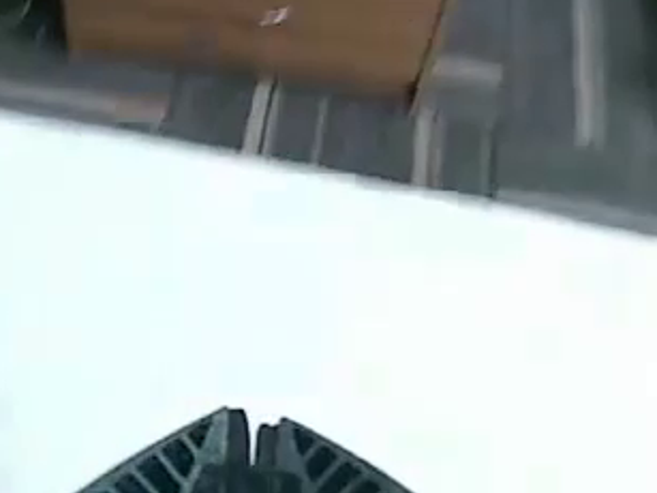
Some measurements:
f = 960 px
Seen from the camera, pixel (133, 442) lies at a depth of 34.6 cm.
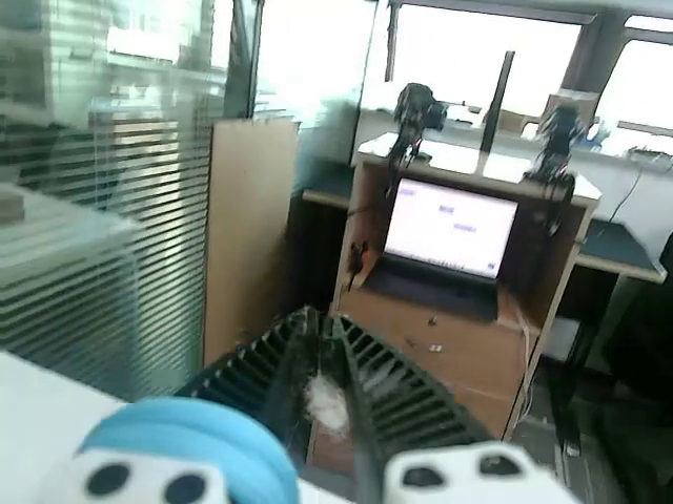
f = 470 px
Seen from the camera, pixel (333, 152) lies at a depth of 184.2 cm.
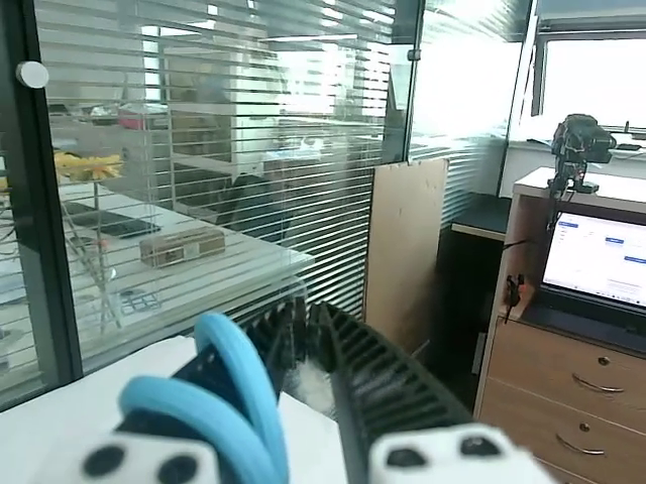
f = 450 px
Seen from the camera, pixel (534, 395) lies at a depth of 115.7 cm.
